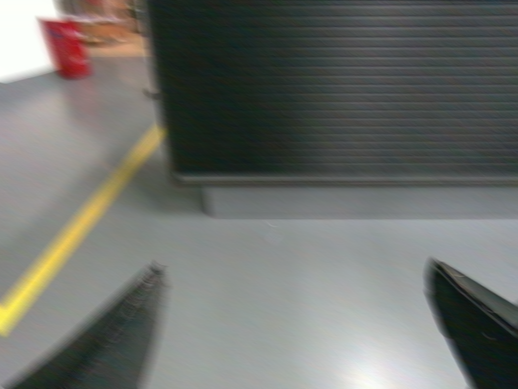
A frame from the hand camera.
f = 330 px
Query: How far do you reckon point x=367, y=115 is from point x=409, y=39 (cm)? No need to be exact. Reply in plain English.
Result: The Euclidean distance from point x=367, y=115 to point x=409, y=39 measures 21 cm.
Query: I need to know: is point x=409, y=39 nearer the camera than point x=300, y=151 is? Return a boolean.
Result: true
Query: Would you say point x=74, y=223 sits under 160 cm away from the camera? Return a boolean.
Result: true
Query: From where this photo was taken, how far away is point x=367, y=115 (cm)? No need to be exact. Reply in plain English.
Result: From where the picture was taken, point x=367, y=115 is about 90 cm away.
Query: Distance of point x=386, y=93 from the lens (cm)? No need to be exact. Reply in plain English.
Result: Point x=386, y=93 lies at roughly 87 cm from the camera.
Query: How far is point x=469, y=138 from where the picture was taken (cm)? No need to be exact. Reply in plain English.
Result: From the viewpoint of this photo, point x=469, y=138 is 93 cm away.
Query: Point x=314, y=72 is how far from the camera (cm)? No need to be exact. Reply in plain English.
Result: Point x=314, y=72 appears at a camera distance of 85 cm.
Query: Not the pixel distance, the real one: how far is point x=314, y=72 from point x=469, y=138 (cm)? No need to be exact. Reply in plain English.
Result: The segment joining point x=314, y=72 and point x=469, y=138 has a length of 49 cm.
